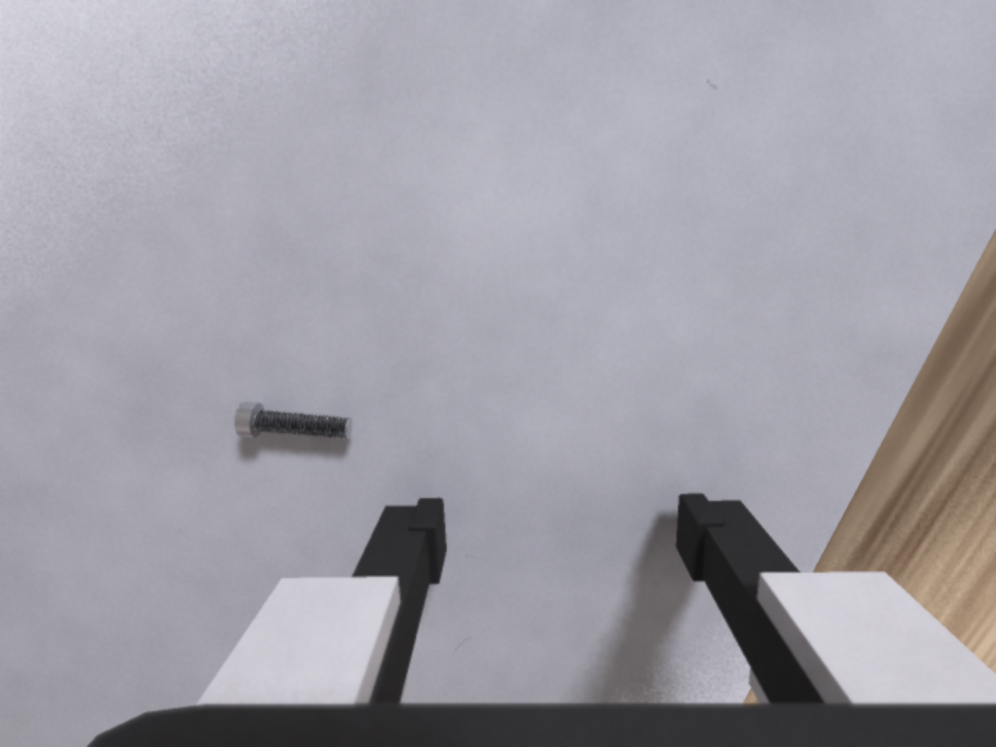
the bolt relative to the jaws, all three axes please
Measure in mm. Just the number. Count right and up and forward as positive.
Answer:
(-72, 30, -3)
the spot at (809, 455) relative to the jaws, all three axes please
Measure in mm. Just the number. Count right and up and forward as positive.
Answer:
(70, 18, 8)
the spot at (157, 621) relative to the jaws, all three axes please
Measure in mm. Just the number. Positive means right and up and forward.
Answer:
(-124, -40, 5)
